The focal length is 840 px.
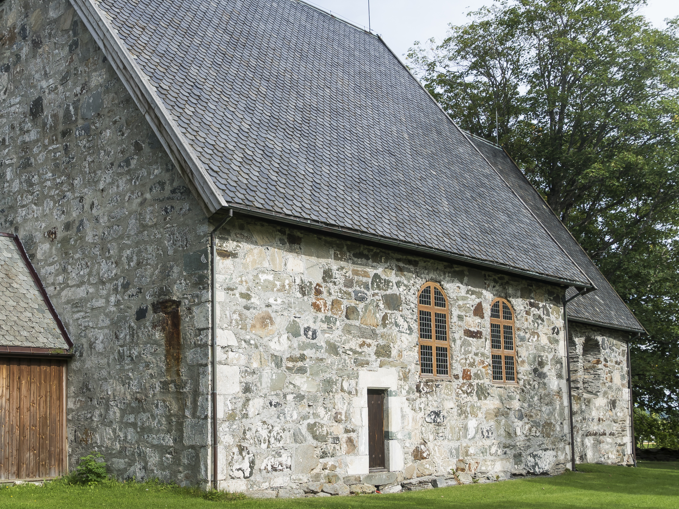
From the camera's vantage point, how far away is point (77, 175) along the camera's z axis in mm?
14140

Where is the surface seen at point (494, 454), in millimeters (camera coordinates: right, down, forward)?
(2963, 3870, 16791)

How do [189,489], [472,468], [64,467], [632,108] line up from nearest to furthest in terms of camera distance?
[189,489] → [64,467] → [472,468] → [632,108]

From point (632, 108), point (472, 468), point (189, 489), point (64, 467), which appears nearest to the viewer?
point (189, 489)

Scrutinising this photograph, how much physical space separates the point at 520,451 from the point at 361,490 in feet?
17.2

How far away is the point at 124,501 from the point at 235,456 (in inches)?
65.5

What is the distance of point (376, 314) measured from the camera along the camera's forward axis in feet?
46.5

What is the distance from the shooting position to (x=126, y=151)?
13.2 m

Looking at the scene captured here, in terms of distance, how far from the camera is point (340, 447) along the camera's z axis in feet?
43.5

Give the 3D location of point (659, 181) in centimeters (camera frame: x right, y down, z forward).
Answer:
(1089, -252, 3018)

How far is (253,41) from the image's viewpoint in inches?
672

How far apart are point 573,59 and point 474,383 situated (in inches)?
760

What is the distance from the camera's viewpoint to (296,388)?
12.6m

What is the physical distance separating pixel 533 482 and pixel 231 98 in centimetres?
908

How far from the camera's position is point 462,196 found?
18312 millimetres

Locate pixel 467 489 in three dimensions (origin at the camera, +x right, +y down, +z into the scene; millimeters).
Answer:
(2157, 4021, 14791)

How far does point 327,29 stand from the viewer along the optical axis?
68.9 feet

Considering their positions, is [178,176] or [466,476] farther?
[466,476]

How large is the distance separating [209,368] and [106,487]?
259 cm

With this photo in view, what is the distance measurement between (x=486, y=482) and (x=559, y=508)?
4060mm

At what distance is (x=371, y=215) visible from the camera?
14.2 metres

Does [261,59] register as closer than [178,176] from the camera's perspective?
No

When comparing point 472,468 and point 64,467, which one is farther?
point 472,468
